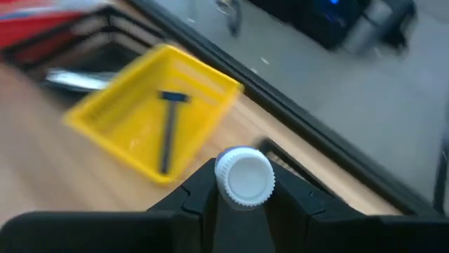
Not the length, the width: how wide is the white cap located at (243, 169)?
around 2.1 centimeters

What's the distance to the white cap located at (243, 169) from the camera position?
around 8.4 centimeters

